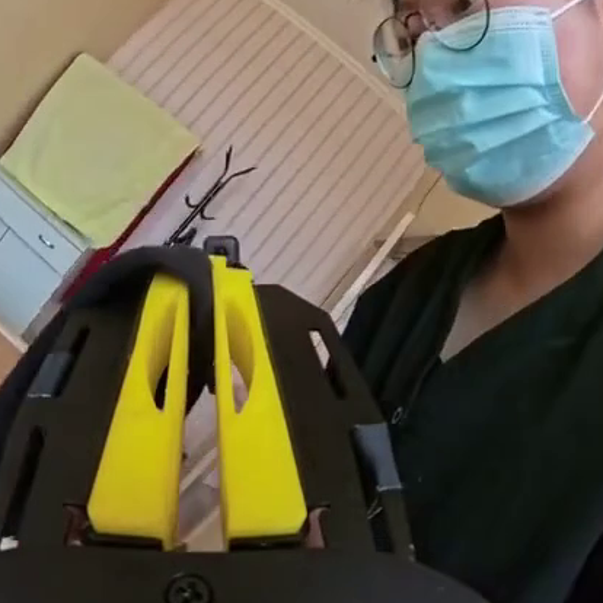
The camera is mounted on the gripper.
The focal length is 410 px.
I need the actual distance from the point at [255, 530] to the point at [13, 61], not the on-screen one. 8.5 ft
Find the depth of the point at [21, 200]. 6.9 ft
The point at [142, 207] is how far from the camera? 8.3 ft
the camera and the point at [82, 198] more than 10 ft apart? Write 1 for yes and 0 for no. 0
